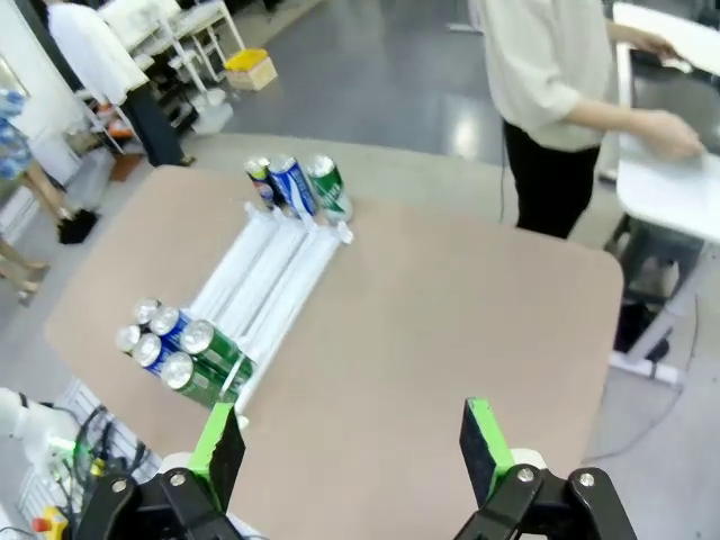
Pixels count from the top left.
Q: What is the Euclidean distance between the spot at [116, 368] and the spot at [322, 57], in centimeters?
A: I get 311.9 cm.
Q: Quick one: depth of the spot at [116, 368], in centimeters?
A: Around 70.8 cm.
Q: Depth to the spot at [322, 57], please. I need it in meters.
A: About 3.071 m from the camera.
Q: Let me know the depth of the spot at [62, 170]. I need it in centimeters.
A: Around 303.7 cm.
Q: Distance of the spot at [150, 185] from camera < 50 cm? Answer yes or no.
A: no
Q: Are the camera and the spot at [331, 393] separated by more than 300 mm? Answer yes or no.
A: yes
